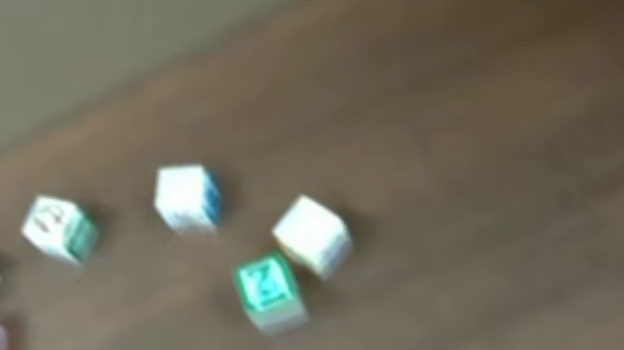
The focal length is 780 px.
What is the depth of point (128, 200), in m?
0.545
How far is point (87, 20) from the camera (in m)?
0.541
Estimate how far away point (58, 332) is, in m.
0.510
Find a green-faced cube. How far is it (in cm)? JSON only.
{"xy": [265, 281], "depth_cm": 45.4}
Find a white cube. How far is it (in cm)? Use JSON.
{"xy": [308, 233], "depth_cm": 46.3}
